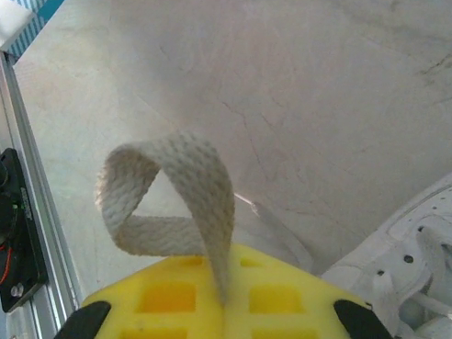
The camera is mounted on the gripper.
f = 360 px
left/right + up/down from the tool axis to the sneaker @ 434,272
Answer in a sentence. Aiming the tool tip at the sneaker @ 434,272 without moving forward requires 88 millimetres to the right and 46 millimetres down.
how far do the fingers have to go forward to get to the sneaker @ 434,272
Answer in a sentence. Along where the gripper points, the separation between its tips and the sneaker @ 434,272 is 38 millimetres.
